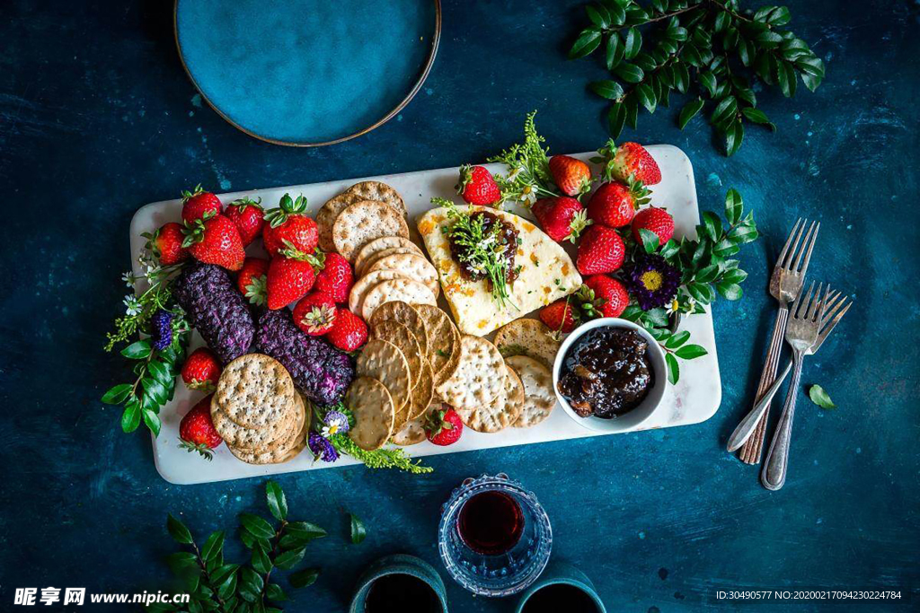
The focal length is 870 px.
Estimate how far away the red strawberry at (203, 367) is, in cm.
68.0
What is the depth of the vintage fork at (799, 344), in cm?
72.0
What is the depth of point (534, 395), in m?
0.69
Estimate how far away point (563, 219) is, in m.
0.68
